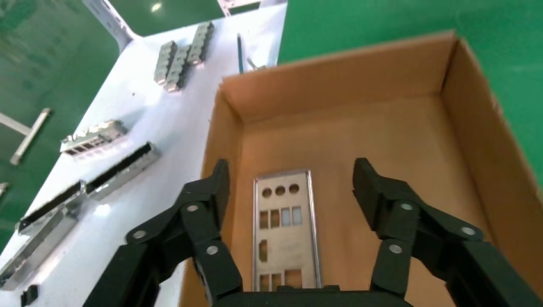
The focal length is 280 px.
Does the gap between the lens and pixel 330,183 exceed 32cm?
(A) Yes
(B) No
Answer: (B)
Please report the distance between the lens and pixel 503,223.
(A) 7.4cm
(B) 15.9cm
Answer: (B)
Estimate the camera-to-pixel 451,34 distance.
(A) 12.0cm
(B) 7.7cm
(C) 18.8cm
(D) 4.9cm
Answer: (C)
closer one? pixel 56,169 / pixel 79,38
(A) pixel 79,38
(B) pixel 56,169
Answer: (B)
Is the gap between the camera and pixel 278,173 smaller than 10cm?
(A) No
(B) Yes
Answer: (A)
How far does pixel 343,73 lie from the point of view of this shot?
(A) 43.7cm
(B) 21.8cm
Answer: (B)
